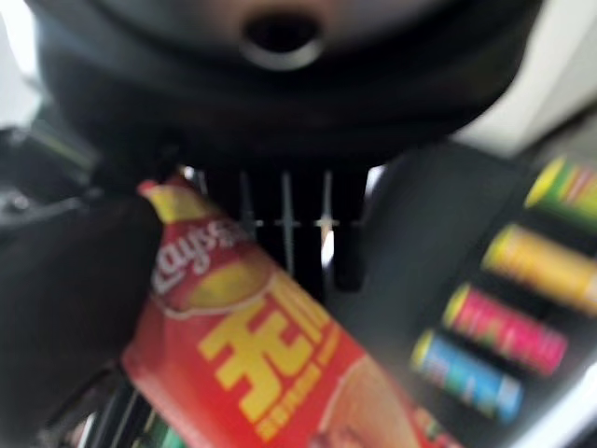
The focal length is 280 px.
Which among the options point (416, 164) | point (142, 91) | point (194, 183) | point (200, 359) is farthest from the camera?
point (416, 164)

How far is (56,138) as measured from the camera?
5.5 cm

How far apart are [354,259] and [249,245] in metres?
0.050

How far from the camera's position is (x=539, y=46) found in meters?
0.692

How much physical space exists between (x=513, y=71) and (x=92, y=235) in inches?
3.39

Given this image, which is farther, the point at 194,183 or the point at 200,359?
the point at 194,183

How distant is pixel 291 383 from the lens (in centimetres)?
7.5

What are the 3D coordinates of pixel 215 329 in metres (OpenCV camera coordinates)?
(-0.022, 0.025, 0.074)

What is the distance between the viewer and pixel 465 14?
0.142 feet

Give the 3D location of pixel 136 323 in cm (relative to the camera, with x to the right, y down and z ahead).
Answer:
(-4.0, 2.3, 7.0)

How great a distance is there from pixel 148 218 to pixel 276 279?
0.130 ft

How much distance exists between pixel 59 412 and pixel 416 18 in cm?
10.5

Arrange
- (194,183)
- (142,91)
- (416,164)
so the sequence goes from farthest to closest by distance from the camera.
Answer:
(416,164)
(194,183)
(142,91)

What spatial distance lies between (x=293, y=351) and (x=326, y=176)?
2.44 inches

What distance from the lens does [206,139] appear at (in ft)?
0.202

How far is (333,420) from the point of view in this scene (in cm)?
7.4

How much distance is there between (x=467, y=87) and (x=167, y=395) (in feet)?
0.311

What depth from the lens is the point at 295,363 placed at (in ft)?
0.252

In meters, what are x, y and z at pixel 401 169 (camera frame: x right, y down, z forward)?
(0.255, -0.157, 0.689)

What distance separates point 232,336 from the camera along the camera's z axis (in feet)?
0.245

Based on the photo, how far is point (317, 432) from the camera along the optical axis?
0.072 metres

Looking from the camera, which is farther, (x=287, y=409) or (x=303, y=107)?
(x=287, y=409)

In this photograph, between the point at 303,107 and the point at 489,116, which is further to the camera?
the point at 489,116
